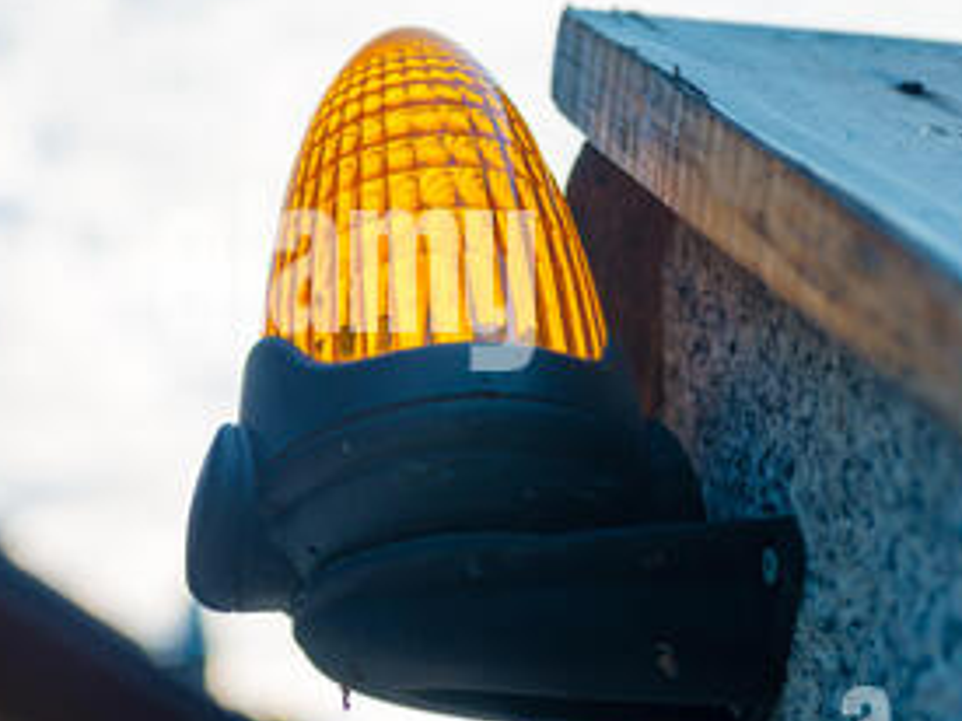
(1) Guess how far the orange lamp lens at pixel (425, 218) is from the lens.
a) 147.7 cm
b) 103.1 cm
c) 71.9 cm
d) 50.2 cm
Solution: d
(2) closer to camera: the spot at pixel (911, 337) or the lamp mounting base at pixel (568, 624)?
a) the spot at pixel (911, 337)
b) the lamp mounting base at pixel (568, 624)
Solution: a
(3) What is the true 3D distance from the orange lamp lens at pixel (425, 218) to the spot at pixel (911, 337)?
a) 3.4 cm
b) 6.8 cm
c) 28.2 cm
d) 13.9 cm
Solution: d
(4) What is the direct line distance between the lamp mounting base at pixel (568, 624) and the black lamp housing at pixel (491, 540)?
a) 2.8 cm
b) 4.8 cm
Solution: a
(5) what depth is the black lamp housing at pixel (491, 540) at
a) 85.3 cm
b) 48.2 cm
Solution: b
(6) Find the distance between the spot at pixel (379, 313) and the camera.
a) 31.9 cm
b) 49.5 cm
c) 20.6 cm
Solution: b
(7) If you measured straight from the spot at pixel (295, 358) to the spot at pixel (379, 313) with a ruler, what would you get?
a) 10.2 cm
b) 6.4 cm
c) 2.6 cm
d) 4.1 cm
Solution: c
